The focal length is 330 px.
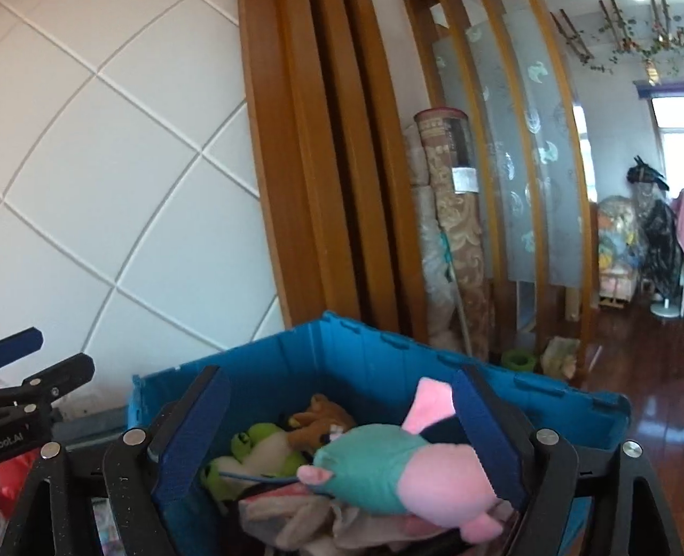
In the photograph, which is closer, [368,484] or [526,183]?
[368,484]

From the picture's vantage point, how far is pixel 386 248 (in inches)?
38.45

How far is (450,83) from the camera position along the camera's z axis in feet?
4.13

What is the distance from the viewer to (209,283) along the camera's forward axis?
2.723 ft

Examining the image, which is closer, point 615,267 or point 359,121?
point 359,121

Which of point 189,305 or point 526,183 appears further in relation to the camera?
point 526,183

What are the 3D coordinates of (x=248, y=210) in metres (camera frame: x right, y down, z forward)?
(-0.260, -0.188, 0.876)

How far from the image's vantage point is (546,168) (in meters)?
1.04

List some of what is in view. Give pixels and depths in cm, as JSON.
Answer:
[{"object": "pig toy", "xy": [401, 469], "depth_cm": 23.2}]

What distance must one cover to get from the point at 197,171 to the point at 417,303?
2.588 ft

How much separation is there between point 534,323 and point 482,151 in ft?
2.71

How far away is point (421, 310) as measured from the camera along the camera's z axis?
3.570ft

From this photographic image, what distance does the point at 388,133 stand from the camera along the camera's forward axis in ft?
3.11

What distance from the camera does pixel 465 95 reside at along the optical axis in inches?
47.75

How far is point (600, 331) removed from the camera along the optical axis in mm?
2175

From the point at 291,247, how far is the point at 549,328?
3.650 feet

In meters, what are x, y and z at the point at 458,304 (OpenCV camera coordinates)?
(0.418, 0.096, 1.127)

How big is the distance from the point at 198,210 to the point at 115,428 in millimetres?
573
